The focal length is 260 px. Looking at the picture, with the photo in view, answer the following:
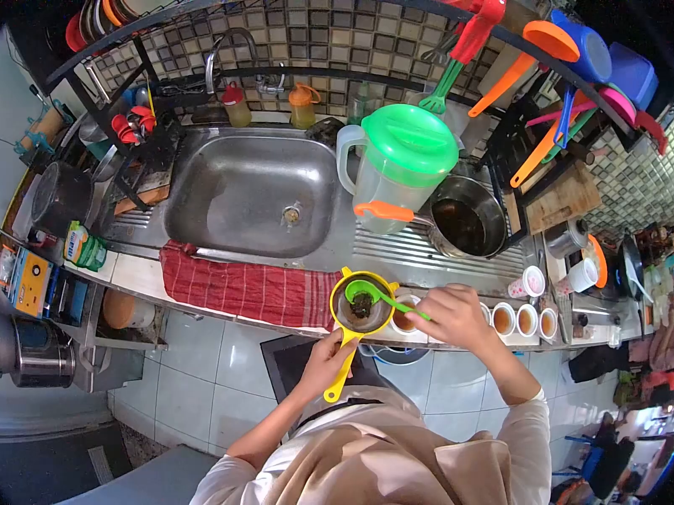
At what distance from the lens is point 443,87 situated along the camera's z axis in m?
0.298

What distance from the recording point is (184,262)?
0.515 meters

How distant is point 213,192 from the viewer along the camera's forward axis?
73.1cm

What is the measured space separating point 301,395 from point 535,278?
0.582 metres

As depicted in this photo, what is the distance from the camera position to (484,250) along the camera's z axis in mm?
574

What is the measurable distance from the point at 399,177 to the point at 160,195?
617 mm

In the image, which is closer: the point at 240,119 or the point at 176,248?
the point at 176,248

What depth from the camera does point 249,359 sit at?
50.16 inches

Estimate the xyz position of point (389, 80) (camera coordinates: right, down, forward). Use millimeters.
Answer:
(138, -442, 550)

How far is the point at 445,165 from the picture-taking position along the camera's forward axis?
0.381 m

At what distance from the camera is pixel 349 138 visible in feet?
1.240

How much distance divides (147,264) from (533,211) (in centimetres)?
92.0

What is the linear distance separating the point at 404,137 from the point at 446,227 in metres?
0.305

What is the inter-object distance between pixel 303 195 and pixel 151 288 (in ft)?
1.621

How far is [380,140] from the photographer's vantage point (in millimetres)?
371

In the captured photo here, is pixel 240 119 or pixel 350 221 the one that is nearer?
pixel 350 221

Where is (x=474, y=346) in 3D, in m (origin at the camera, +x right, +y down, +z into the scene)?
(0.179, 0.119, 0.285)

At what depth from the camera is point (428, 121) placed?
36.1 centimetres

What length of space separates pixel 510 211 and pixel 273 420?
0.647 m

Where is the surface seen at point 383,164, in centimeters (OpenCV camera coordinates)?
(7.4, -14.0, 39.2)
